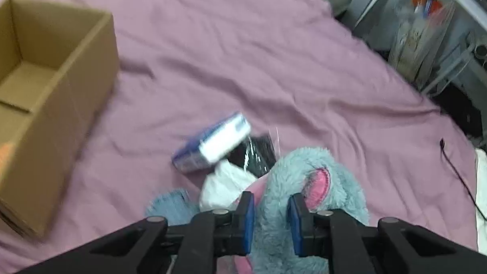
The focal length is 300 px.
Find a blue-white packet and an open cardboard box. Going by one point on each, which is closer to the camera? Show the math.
Blue-white packet: at (213, 144), depth: about 22.3 cm
Open cardboard box: at (37, 85), depth: about 25.0 cm
Compare the depths: 22.3 < 25.0
Answer: blue-white packet
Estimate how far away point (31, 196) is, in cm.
15.0
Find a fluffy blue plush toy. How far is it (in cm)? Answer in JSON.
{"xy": [313, 178], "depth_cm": 15.4}
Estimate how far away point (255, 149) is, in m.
0.272
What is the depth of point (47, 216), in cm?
17.6
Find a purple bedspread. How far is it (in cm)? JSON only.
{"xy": [217, 29], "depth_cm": 39.8}
